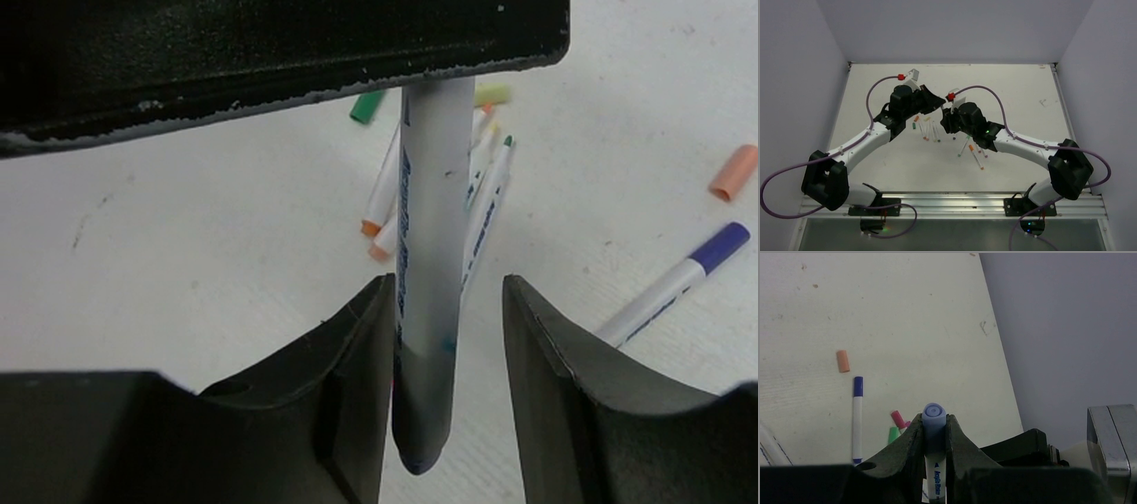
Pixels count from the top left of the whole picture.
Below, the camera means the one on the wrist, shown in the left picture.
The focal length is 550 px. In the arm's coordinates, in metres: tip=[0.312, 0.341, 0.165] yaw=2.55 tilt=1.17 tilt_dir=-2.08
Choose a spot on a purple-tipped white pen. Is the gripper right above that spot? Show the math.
Purple-tipped white pen: at (677, 276)
Going straight down, the gripper lands at: (447, 266)
Error right in the image: about 0.089 m
Error up in the image: about 0.016 m
Image right, in the arm's axes = (cos(yaw), sin(yaw)) = (cos(2.55), sin(2.55)) = (-0.830, 0.558)
Image up, in the arm's axes = (-sin(yaw), cos(yaw)) = (-0.558, -0.830)
Move = error right * image right + error up * image up = 0.089 * (-0.830, 0.558) + 0.016 * (-0.558, -0.830) = (-0.083, 0.036) m
Goal = tip + move = (0.312, 0.341) + (-0.083, 0.036) = (0.229, 0.377) m
Distance to move = sqrt((-0.083)^2 + 0.036^2) = 0.090 m
Lined up (within 0.02 m)? 0.090 >= 0.02, so no
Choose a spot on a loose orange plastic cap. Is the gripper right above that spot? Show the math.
Loose orange plastic cap: at (737, 172)
Going straight down, the gripper lands at: (447, 266)
Error right in the image: about 0.125 m
Error up in the image: about 0.069 m
Image right, in the arm's axes = (cos(yaw), sin(yaw)) = (cos(2.55), sin(2.55)) = (-0.830, 0.558)
Image up, in the arm's axes = (-sin(yaw), cos(yaw)) = (-0.558, -0.830)
Move = error right * image right + error up * image up = 0.125 * (-0.830, 0.558) + 0.069 * (-0.558, -0.830) = (-0.142, 0.012) m
Goal = tip + move = (0.312, 0.341) + (-0.142, 0.012) = (0.170, 0.353) m
Distance to move = sqrt((-0.142)^2 + 0.012^2) = 0.143 m
Lined up (within 0.02 m)? 0.143 >= 0.02, so no
